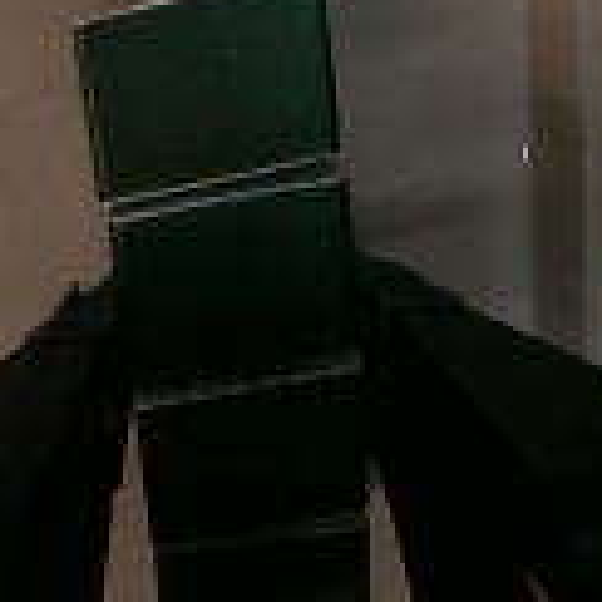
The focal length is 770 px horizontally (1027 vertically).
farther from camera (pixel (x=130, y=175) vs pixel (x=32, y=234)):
pixel (x=32, y=234)
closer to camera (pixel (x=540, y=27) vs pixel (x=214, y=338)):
pixel (x=214, y=338)
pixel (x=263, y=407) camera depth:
0.113 meters
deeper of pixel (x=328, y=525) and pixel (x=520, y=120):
pixel (x=520, y=120)
